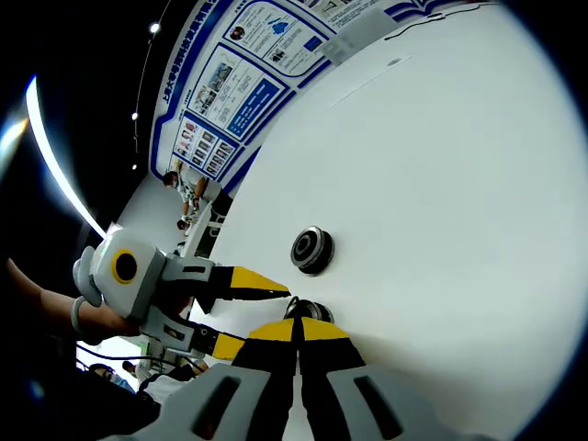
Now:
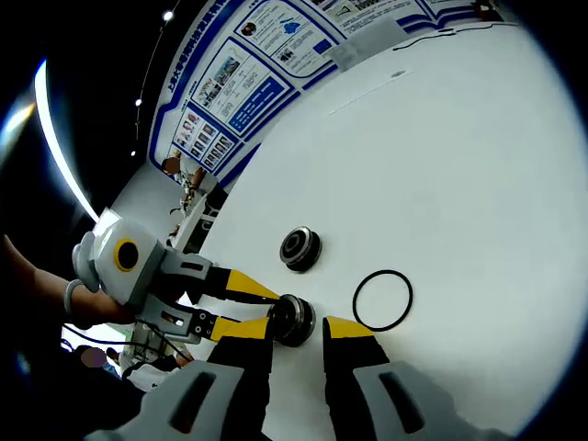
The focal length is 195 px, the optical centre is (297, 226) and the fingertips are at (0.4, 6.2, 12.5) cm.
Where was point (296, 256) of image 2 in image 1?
[308, 259]
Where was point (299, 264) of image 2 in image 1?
[313, 266]
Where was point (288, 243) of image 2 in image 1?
[299, 245]
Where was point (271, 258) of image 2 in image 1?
[282, 262]
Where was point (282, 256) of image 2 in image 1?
[293, 260]
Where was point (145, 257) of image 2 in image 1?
[145, 267]
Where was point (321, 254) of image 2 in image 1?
[334, 254]
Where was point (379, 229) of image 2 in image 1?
[391, 224]
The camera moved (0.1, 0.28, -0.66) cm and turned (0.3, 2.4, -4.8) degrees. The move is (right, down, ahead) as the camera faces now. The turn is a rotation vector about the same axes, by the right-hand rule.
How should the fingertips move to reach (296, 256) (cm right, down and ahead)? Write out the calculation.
In image 1: (308, 259)
Lens distortion: small
With the camera's turn undone = (308, 259) rotated by (-0.3, -2.4, 4.8) degrees = (297, 260)
Disparity in y = 260 - 256 = 4 px, too small to triangulate
Estimated depth ≈ 17.6 cm
Right of the camera = (x - centre x) · depth / focal length = (296 - 297) · 17.6 / 195 = -0.1 cm
Down from the camera = (y - centre y) · depth / focal length = (256 - 226) · 17.6 / 195 = 2.7 cm
Offset = (right, down, depth) - fingertips = (-0.1, 2.7, 17.6) - (0.4, 6.2, 12.5) = (-0.5, -3.5, 5.1) cm
If I closed now, would that point be between the fingertips? no
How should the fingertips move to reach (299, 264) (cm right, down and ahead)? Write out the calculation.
In image 1: (313, 266)
Lens distortion: small
With the camera's turn undone = (313, 266) rotated by (-0.3, -2.4, 4.8) degrees = (301, 268)
Disparity in y = 268 - 264 = 4 px, too small to triangulate
Estimated depth ≈ 17.8 cm
Right of the camera = (x - centre x) · depth / focal length = (299 - 297) · 17.8 / 195 = 0.2 cm
Down from the camera = (y - centre y) · depth / focal length = (264 - 226) · 17.8 / 195 = 3.5 cm
Offset = (right, down, depth) - fingertips = (0.2, 3.5, 17.8) - (0.4, 6.2, 12.5) = (-0.2, -2.7, 5.3) cm
If I closed now, would that point be between the fingertips? no
